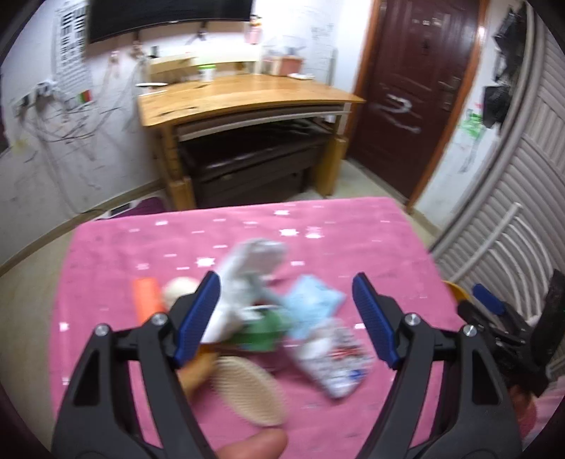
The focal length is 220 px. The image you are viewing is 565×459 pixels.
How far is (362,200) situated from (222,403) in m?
0.362

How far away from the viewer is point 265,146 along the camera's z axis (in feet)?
3.330

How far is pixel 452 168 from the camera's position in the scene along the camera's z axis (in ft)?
3.764

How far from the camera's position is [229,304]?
0.155 m

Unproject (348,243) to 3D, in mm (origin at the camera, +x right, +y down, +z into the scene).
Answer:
(88, 30, 299)

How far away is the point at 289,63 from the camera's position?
116.9cm

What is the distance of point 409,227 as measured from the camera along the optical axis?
1.117 feet

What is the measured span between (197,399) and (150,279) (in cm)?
13.6

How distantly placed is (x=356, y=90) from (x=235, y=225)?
69.03 inches

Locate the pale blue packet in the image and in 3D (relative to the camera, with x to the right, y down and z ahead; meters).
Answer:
[313, 300], at (0.029, 0.083, 0.223)

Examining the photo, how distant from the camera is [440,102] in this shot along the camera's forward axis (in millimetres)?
1045

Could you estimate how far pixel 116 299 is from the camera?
189 millimetres

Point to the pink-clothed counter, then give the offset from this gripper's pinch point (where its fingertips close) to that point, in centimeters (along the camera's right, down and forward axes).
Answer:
(353,226), offset (10.4, -3.0, 19.4)

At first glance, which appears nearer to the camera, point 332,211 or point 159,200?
point 332,211

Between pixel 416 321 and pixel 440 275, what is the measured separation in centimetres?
28.6

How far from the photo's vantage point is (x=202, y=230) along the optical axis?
280mm

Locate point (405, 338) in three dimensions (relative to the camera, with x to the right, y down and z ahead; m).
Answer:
(0.045, 0.044, 0.065)

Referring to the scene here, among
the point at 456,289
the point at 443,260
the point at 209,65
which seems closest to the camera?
the point at 456,289

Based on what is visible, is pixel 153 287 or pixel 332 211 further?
pixel 332 211
